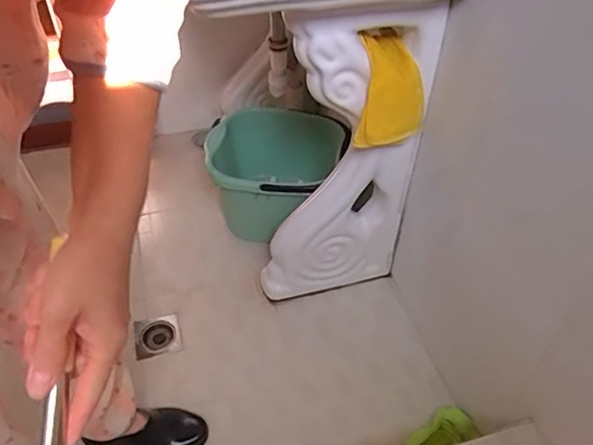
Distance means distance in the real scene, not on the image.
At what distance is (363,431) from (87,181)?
0.900m

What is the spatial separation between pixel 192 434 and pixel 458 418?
20.71 inches

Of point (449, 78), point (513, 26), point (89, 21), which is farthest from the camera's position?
point (449, 78)

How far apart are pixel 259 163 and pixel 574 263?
98.0 cm

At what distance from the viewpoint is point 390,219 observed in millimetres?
1230

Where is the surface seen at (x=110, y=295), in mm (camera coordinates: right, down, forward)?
(-122, 48, 354)

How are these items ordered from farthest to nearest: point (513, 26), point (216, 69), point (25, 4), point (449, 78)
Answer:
point (216, 69)
point (449, 78)
point (513, 26)
point (25, 4)

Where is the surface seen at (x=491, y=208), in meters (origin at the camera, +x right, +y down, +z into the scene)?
(0.356, -0.025, 0.982)

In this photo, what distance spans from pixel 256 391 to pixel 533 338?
58.1cm

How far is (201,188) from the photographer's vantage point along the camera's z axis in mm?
1504

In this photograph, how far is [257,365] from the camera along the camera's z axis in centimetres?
121.3

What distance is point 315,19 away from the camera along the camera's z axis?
0.828 metres

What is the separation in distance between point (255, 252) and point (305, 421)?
48.9 centimetres

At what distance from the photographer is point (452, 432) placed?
41.59 inches

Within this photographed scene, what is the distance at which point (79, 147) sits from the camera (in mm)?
384

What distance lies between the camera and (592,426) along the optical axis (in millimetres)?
785

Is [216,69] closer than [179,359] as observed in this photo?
No

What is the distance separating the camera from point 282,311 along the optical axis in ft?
4.295

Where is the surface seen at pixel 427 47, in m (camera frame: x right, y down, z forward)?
(0.225, -0.300, 0.924)

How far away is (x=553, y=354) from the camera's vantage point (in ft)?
2.756

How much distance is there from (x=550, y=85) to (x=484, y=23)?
0.545 ft

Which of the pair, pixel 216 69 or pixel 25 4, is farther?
pixel 216 69

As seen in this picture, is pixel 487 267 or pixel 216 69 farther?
pixel 216 69
